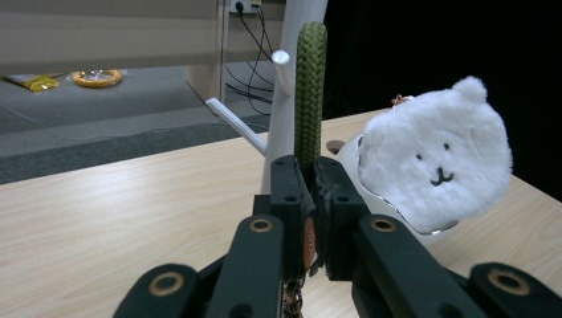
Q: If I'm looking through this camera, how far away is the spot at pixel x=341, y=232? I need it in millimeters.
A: Somewhere near 78 mm.
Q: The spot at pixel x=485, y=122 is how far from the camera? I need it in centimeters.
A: Close to 25.5 cm.
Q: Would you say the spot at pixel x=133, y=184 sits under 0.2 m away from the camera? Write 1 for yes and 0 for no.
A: 0
